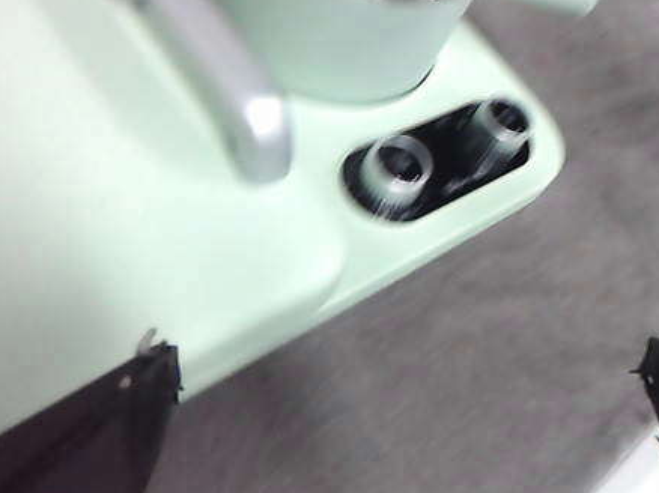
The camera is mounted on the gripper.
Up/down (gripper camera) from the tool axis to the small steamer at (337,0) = up
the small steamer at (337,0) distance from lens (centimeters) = 30.7
